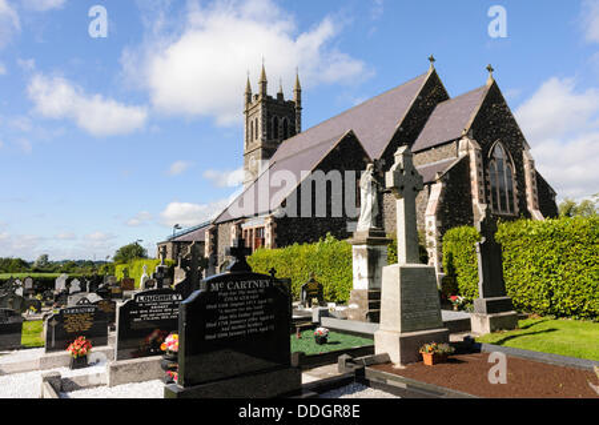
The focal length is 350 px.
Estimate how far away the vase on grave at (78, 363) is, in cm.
751.6
